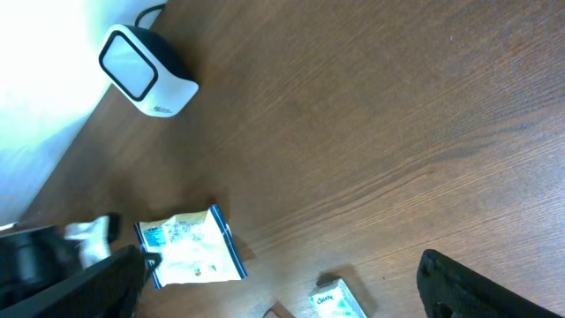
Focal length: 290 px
**Question:** Is the surface at <406, 163> more remote from the camera than the surface at <475, 72>? Yes or no?
**Answer:** yes

**Question:** please estimate depth for the surface at <382, 229>
**Answer:** 36.3 centimeters

**Question:** Please estimate how far the surface at <361, 161> lies from the surface at <406, 163>.
**Answer:** 5.2 centimeters

